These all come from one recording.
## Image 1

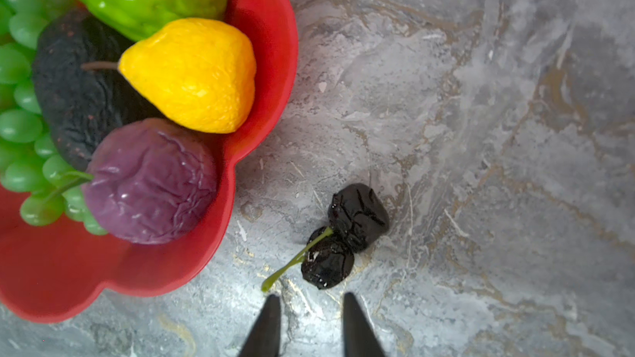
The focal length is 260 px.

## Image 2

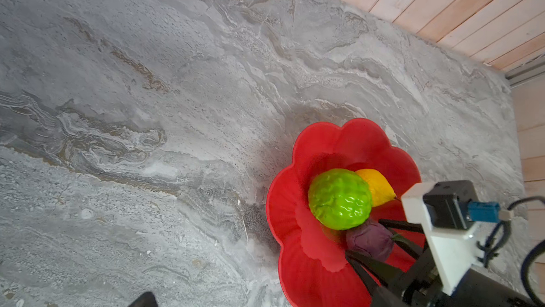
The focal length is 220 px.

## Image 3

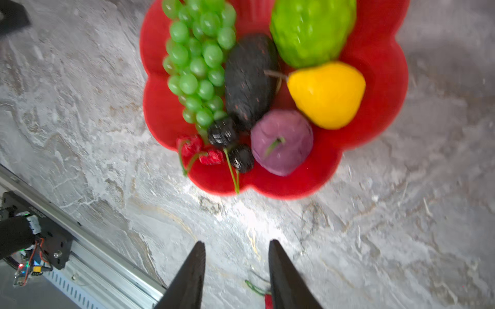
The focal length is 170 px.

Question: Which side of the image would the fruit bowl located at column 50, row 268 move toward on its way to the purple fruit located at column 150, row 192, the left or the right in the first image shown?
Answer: right

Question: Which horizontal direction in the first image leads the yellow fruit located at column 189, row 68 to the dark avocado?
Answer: left

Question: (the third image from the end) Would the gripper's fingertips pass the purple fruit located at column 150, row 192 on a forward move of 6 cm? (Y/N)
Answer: Y

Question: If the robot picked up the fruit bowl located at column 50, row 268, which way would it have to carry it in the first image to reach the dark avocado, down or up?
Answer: up

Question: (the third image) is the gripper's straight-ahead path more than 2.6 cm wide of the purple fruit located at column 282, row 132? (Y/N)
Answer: Y

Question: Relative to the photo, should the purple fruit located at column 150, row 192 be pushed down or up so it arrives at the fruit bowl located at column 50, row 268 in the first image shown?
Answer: down

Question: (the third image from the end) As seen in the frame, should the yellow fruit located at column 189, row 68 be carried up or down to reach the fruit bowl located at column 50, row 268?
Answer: down

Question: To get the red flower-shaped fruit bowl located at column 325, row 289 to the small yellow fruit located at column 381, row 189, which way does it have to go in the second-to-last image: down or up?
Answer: up

